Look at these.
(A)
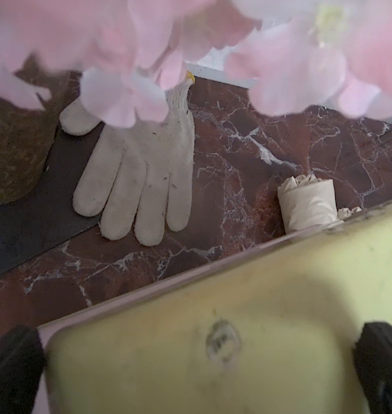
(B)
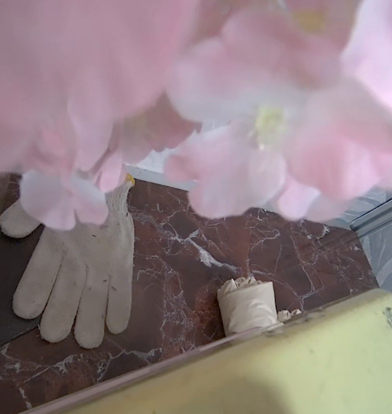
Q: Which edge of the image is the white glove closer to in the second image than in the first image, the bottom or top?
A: Bottom.
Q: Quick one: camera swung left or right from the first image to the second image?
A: Right.
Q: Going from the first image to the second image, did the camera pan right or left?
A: Right.
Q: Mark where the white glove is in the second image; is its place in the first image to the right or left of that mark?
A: Right.
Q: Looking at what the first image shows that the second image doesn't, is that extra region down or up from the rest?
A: Down.
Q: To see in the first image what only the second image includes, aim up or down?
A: Up.
